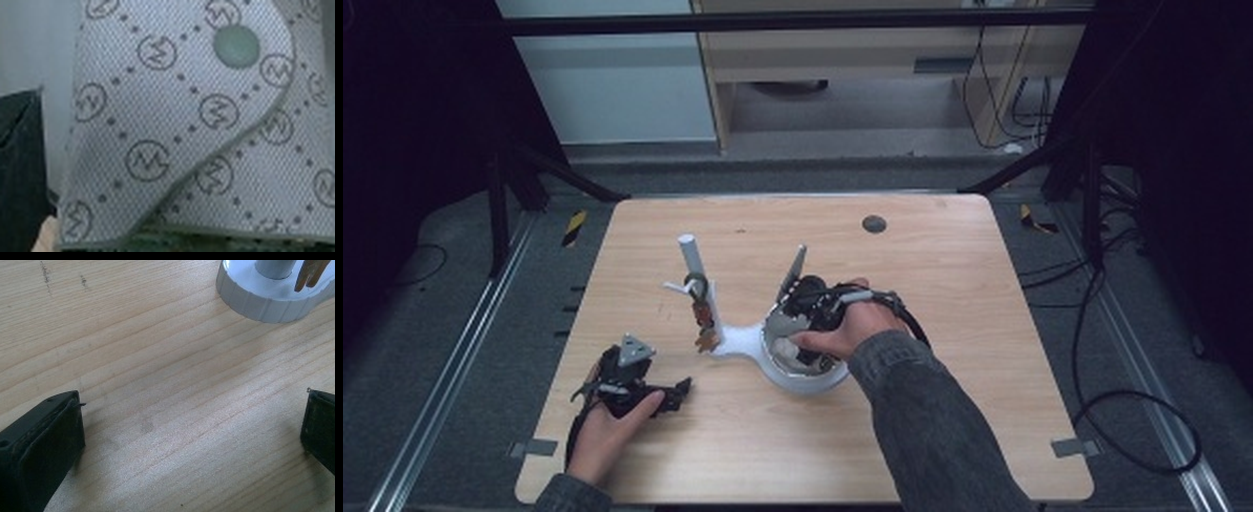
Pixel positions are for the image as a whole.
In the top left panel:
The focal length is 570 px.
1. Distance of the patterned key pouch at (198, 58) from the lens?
4.8 inches
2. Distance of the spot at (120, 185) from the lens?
4.3 inches
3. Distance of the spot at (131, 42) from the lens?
4.8 inches
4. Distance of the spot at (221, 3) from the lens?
5.0 inches
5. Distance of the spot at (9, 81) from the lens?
5.3 inches
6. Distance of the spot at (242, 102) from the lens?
4.7 inches
